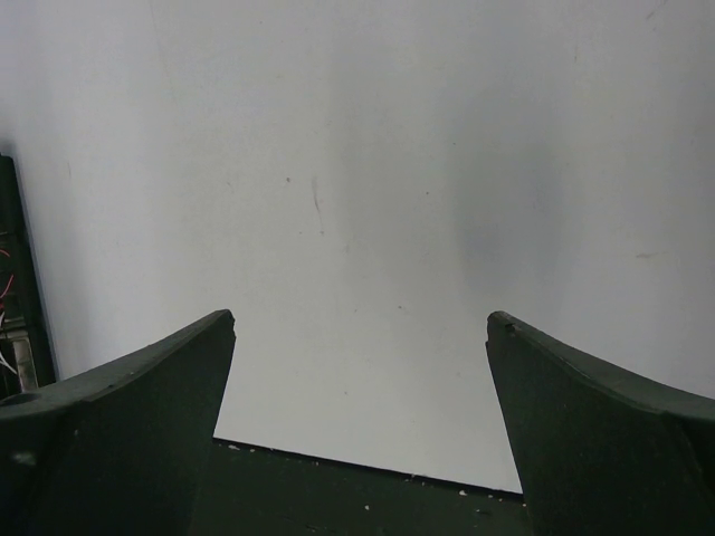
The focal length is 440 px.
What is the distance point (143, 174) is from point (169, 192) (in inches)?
1.76

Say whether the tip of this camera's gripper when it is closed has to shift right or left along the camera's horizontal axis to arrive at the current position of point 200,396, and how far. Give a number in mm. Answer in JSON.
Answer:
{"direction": "left", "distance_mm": 43}

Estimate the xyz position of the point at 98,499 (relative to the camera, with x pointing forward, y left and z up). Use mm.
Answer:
(74, 45, -39)

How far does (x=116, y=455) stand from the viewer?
7.9cm

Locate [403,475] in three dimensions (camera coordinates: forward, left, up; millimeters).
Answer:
(351, -33, -165)

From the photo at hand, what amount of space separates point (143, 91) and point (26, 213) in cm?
29.4

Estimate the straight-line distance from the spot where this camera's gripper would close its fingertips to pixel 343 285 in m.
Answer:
0.209

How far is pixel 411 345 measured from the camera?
1.097 ft

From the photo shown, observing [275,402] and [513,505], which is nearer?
[513,505]

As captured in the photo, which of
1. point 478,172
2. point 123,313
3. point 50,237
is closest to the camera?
point 478,172

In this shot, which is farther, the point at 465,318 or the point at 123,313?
the point at 123,313

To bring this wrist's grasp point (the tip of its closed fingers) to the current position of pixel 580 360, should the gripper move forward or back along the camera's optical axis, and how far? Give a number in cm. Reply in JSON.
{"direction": "back", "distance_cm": 5.0}

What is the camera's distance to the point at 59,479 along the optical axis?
64 millimetres

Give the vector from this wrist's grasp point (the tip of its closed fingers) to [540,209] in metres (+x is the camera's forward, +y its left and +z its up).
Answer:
(0.130, -0.115, 0.056)

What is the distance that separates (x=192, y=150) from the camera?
1.390ft

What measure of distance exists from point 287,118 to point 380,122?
88 mm

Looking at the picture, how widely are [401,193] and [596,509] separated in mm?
264

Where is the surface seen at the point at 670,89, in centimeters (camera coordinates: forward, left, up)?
(24.0, -17.1, 10.1)

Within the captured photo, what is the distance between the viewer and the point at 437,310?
321 millimetres

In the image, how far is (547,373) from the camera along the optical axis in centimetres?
10.0

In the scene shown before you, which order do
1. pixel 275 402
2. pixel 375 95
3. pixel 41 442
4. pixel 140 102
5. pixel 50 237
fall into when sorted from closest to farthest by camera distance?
pixel 41 442 < pixel 375 95 < pixel 275 402 < pixel 140 102 < pixel 50 237

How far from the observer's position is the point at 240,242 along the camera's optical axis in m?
0.407

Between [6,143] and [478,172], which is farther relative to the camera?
[6,143]

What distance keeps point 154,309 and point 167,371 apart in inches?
16.67

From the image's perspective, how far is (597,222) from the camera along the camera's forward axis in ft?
0.868

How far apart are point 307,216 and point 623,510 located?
0.319m

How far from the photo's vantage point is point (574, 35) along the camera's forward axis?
0.259 m
